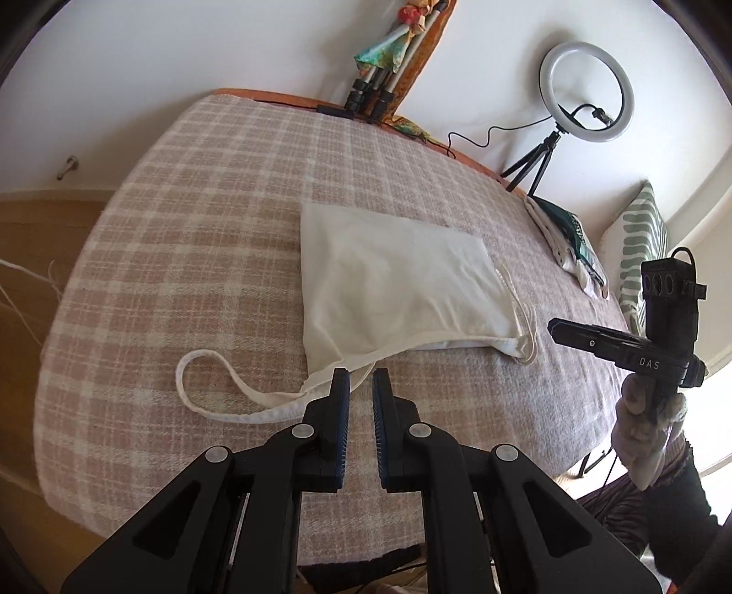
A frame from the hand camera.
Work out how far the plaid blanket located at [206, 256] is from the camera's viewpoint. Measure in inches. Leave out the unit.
7.8
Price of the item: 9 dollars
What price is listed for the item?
9 dollars
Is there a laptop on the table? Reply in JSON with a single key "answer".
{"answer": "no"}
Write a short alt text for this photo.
A cream cloth bag lies on a plaid-covered table, seen from above a black gripper.
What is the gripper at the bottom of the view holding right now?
The gripper doesn't appear to be holding anything.
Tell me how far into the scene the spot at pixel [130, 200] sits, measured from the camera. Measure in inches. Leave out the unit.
7.5
